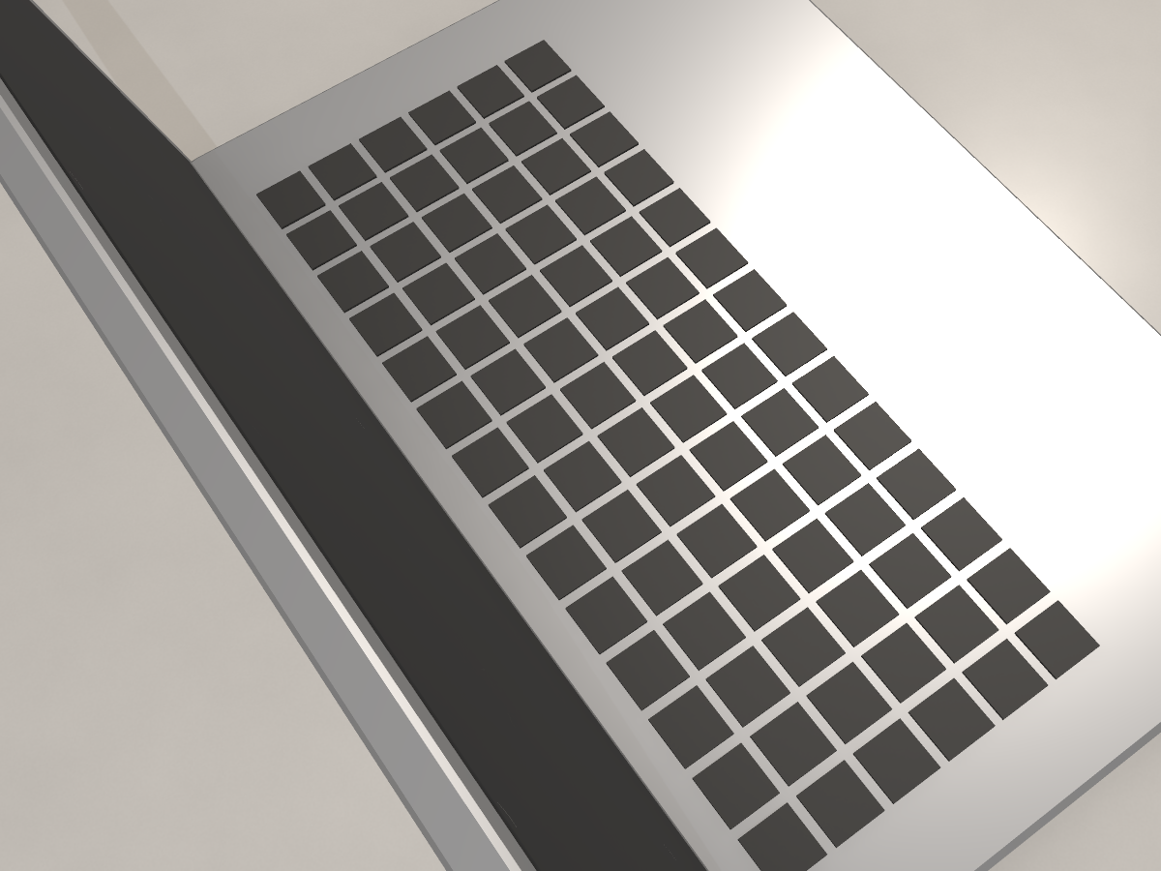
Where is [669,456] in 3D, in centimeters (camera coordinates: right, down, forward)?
(2.5, 0.6, 41.6)

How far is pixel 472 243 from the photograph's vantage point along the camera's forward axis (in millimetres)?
450

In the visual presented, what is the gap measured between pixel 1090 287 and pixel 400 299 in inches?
8.32

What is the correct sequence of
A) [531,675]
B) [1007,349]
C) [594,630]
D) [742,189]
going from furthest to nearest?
[742,189] → [1007,349] → [594,630] → [531,675]

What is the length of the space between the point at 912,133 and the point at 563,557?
18.7cm

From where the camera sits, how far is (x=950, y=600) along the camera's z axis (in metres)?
0.39

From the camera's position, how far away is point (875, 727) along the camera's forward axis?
0.38 m

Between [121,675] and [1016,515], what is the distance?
25.4cm

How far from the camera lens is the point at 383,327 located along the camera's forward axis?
1.427 feet

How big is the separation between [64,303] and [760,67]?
239 millimetres

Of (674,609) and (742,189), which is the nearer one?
(674,609)

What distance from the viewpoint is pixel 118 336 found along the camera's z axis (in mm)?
220

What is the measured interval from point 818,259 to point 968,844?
0.589 ft

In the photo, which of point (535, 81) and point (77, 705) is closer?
point (77, 705)

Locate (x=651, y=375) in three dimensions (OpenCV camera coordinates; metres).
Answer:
(0.021, -0.018, 0.427)

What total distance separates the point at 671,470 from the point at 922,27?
0.20m

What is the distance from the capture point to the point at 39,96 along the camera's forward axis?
0.899 feet

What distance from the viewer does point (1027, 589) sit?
1.297 ft

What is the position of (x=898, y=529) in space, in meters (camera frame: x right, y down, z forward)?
(0.089, 0.026, 0.404)

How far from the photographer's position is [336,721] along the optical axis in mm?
392

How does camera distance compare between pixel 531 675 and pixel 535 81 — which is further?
pixel 535 81

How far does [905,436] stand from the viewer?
1.369ft

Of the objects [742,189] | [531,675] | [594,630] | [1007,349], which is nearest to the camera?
[531,675]
